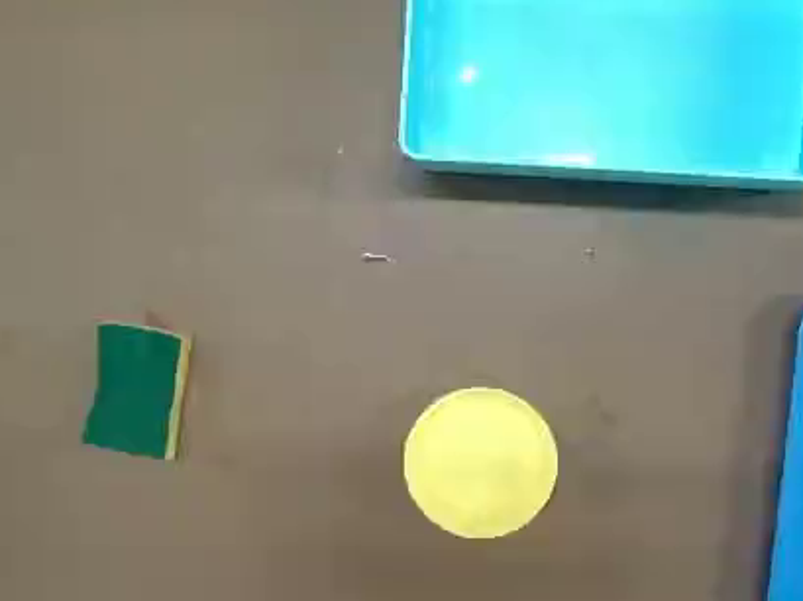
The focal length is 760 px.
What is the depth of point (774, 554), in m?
0.62
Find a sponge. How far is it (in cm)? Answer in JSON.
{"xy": [142, 360], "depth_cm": 61.9}
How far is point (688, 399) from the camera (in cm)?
62.5
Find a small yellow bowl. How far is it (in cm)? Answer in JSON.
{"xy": [478, 452], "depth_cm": 61.5}
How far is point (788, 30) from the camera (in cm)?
58.5
